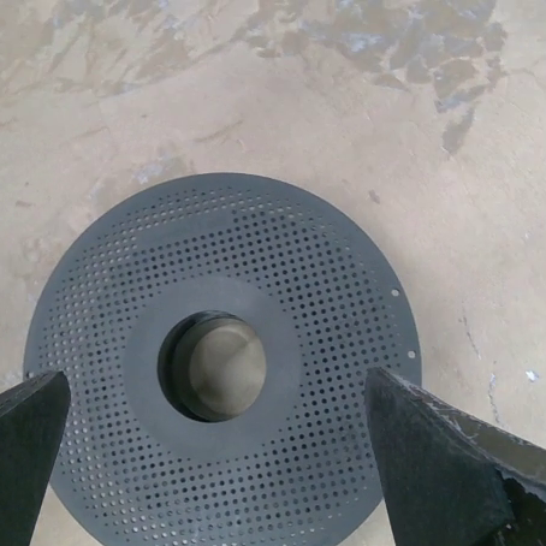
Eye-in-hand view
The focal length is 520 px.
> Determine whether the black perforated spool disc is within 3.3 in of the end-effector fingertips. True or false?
false
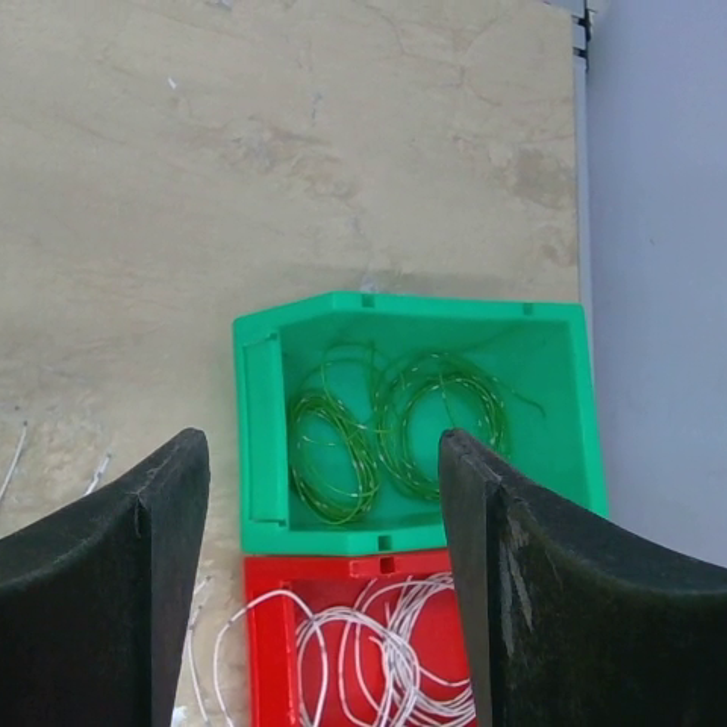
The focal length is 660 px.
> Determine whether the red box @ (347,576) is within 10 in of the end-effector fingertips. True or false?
true
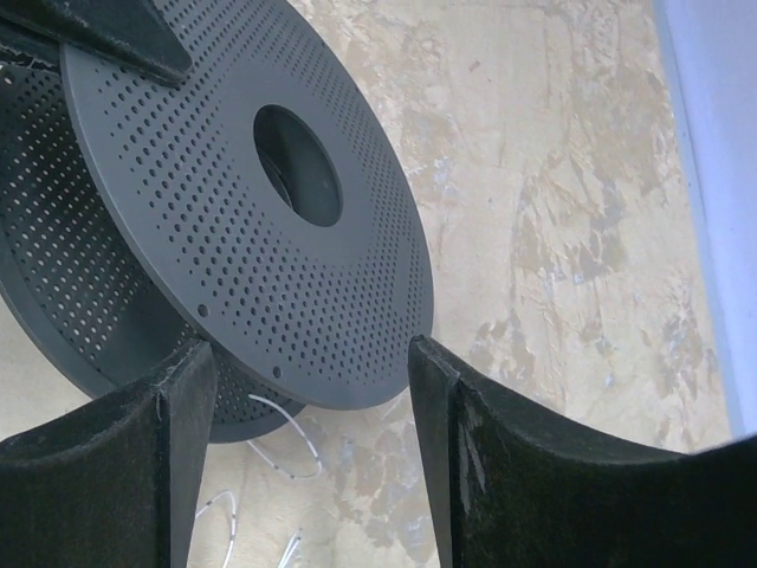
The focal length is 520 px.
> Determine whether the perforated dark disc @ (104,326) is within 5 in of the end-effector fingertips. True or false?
true
